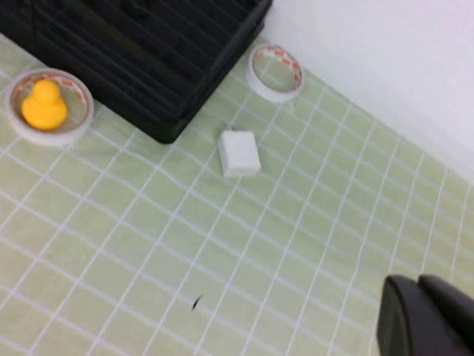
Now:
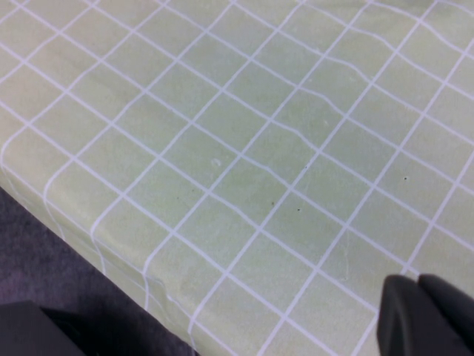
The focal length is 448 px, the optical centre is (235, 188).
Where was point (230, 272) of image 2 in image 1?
out of view
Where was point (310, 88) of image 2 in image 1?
[70, 229]
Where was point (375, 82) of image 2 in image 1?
[123, 220]
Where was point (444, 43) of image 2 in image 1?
[174, 185]
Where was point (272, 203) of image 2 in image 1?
[36, 332]
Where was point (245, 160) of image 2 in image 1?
[13, 298]
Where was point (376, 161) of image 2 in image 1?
[119, 286]
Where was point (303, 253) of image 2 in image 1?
out of view
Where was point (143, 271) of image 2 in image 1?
out of view
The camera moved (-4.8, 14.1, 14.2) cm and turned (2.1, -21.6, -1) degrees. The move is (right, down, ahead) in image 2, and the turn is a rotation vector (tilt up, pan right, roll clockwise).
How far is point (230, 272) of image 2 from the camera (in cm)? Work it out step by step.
Same point in image 1: out of view, so can't triangulate
Estimated depth ≈ 30.2 cm
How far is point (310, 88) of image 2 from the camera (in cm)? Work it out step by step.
Same point in image 1: (70, 229)
Lens distortion: small
With the camera's turn undone = (70, 229) rotated by (-2.1, 21.6, 1) degrees = (245, 241)
Disparity in y = 241 - 88 = 153 px
Pixels from centre = 241 - 188 = 53 px
Depth = (focal length * move down - pixels from centre * move ahead) / disparity = (448 * 14.1 - 53 * 14.2) / 153 = (6316.8 - 752.6) / 153 = 5564.2 / 153 = 36.4 cm
